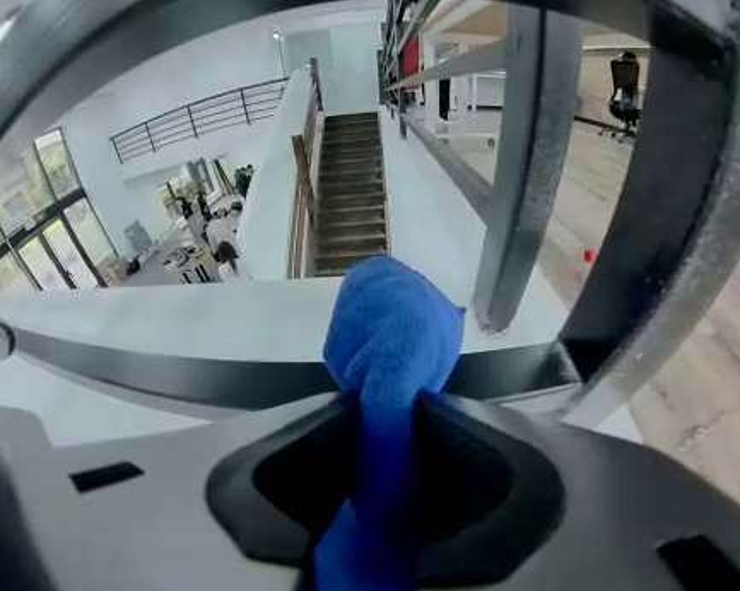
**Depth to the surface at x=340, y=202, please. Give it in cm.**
417.8

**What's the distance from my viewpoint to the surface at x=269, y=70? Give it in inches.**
170.1

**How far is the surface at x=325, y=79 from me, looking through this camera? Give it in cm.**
534.6

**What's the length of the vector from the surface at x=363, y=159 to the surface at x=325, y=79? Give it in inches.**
136.5

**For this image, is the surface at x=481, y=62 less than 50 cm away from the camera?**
yep

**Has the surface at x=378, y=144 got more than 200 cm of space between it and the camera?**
yep

